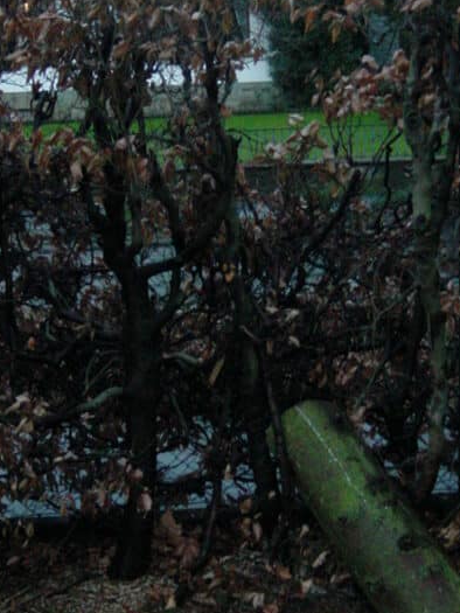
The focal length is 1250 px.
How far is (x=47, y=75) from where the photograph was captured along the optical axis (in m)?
4.95

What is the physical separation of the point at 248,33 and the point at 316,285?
1125 mm

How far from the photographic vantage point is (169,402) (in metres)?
5.65

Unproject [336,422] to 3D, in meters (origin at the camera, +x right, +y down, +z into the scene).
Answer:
(0.45, 0.49, 5.26)

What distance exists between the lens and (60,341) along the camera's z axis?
5.48 metres

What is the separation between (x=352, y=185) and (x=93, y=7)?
139 cm

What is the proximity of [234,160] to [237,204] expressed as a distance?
26 centimetres

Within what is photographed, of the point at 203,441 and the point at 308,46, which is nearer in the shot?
the point at 203,441

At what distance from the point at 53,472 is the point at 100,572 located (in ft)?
2.18

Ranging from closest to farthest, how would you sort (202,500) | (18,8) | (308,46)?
(18,8) → (202,500) → (308,46)

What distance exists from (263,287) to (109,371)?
78 centimetres

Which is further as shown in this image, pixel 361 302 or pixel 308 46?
pixel 308 46

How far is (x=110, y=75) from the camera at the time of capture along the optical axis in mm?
4870

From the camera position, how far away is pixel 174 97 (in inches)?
204

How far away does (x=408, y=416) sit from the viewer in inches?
224

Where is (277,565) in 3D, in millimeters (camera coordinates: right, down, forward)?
(208, 1140, 5436)

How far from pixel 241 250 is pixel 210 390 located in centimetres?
67

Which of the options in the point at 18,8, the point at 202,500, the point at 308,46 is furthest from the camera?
the point at 308,46

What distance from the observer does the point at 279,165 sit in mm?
5444

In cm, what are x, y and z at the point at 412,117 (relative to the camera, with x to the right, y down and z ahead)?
(75, -77, 518)

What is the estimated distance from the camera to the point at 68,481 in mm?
5410

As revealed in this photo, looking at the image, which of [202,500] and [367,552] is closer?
[367,552]

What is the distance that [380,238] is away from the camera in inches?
220
